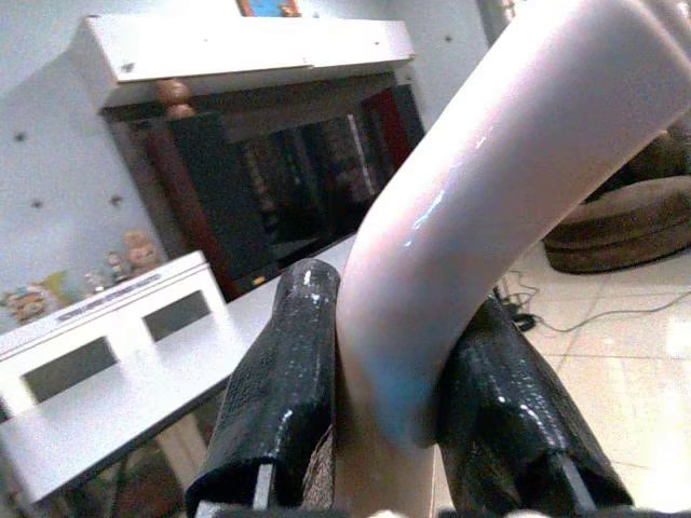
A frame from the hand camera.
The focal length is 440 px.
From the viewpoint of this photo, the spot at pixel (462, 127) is 6.1 centimetres away.
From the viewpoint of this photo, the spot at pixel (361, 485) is 7.6 centimetres away.
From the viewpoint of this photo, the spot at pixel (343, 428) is 7.1 centimetres away.
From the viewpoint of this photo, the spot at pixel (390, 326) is 6.4 centimetres away.
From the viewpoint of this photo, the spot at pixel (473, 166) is 5.9 centimetres away.
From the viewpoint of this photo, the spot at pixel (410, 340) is 6.4 centimetres away.
